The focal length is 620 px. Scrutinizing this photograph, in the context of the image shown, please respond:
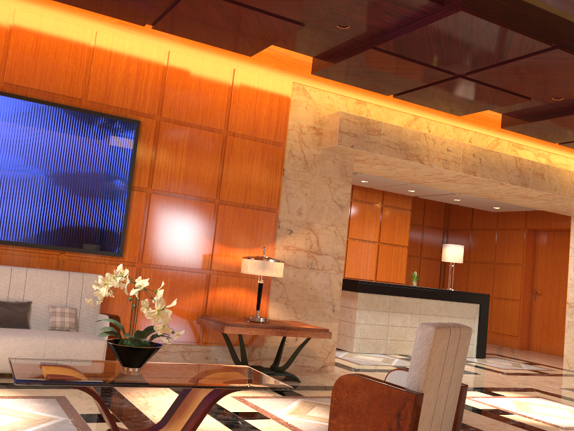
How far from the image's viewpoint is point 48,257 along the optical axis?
6.13 meters

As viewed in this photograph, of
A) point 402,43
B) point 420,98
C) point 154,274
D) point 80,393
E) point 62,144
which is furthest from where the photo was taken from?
point 420,98

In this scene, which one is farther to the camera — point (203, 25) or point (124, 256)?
point (124, 256)

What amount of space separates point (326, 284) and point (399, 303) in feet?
9.82

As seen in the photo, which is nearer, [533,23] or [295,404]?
[533,23]

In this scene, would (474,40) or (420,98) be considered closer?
(474,40)

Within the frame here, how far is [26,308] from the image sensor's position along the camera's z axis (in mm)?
5637

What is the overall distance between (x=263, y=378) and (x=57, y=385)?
1312 millimetres

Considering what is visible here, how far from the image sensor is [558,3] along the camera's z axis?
14.6 feet

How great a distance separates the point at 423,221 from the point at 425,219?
0.27 ft

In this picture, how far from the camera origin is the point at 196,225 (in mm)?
6895

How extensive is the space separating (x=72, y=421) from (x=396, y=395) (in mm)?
2217

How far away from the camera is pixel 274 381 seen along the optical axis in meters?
3.86

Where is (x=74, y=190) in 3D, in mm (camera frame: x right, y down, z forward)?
(-2139, -247, 6199)

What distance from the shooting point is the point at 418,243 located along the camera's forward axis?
51.7 ft

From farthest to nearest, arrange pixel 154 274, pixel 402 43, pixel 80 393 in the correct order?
1. pixel 154 274
2. pixel 402 43
3. pixel 80 393

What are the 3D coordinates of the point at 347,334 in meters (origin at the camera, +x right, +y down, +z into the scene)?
(0.97, 1.92, 10.09)

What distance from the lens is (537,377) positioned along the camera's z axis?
9462mm

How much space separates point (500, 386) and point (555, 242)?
668cm

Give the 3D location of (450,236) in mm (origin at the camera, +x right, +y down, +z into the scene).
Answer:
(4182, 536, 16049)

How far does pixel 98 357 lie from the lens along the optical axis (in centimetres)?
561

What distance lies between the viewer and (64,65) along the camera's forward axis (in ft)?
20.4

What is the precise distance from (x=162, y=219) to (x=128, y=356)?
322 centimetres
